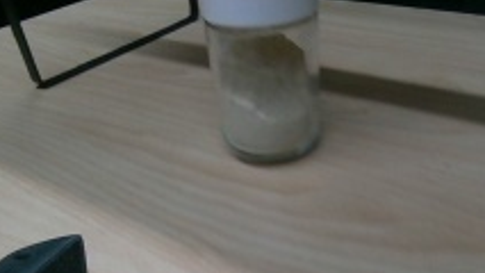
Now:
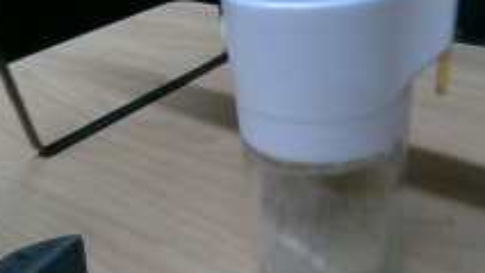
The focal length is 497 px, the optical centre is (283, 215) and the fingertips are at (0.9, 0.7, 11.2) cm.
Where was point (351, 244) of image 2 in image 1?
[283, 101]
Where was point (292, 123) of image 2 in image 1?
out of view
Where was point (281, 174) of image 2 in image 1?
[231, 39]
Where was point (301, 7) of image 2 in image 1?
out of view
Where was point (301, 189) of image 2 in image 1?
[246, 52]
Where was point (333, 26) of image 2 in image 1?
out of view
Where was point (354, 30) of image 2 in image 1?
out of view
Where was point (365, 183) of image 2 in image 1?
[291, 48]
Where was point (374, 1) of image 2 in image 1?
out of view
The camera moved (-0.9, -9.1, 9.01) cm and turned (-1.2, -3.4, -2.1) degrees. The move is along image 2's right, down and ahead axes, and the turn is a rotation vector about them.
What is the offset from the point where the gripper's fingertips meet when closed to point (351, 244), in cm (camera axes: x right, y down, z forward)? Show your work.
Match in image 1: (283, 101)
Lens distortion: small
Corrected for the turn = (283, 101) rotated by (1.2, 3.4, 2.1) degrees = (317, 90)
Shift in y = 90 - 244 = -154 px
Pixels from centre = 90 - 215 = -125 px
Depth = (focal length * move down - pixels from centre * move ahead) / shift = (497 * (-9.1) - (-125) * 9.01) / (-154) = (-4522.7 - (-1126.25)) / (-154) = -3396.45 / (-154) = 22.1 cm
Right of the camera = (x - centre x) * depth / focal length = (351 - 283) * 22.1 / 497 = 3.0 cm
Down from the camera = (y - centre y) * depth / focal length = (244 - 215) * 22.1 / 497 = 1.3 cm
Offset = (right, down, depth) - fingertips = (3.0, 1.3, 22.1) - (0.9, 0.7, 11.2) = (2.1, 0.6, 10.9) cm
Between the fingers? no
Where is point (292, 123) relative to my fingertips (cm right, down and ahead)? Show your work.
Match in image 1: out of view, so can't triangulate
Depth by eye: about 18.7 cm
Right of the camera = (x - centre x) * depth / focal length = (292 - 283) * 18.7 / 497 = 0.3 cm
Down from the camera = (y - centre y) * depth / focal length = (123 - 215) * 18.7 / 497 = -3.5 cm
Offset = (right, down, depth) - fingertips = (0.3, -3.5, 18.7) - (0.9, 0.7, 11.2) = (-0.6, -4.2, 7.5) cm
Between the fingers? no
